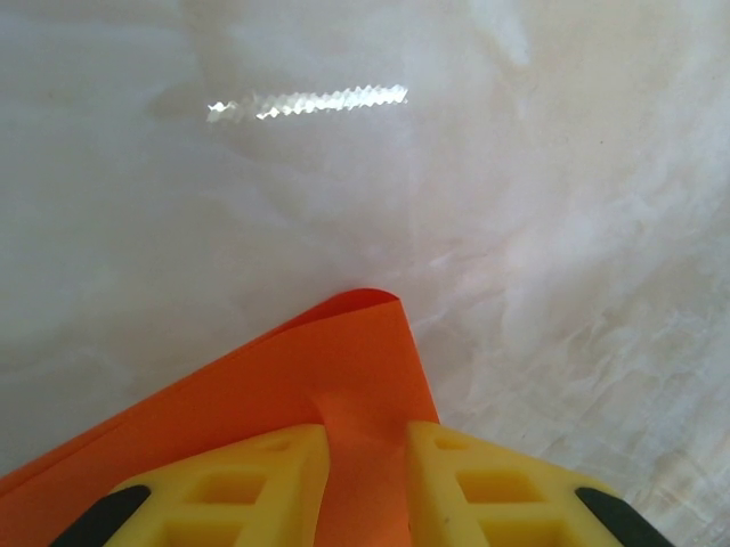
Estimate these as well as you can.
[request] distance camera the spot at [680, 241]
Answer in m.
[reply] Somewhere near 0.129 meters.
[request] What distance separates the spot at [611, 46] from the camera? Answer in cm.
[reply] It's about 8.8 centimeters away.
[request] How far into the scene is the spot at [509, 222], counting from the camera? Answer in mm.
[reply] The depth is 93 millimeters.
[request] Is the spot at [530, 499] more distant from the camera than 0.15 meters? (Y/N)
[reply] N
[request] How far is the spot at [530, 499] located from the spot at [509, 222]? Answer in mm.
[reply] Roughly 53 millimeters in a straight line.
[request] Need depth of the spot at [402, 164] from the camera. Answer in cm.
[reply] 7.6 centimeters, roughly.
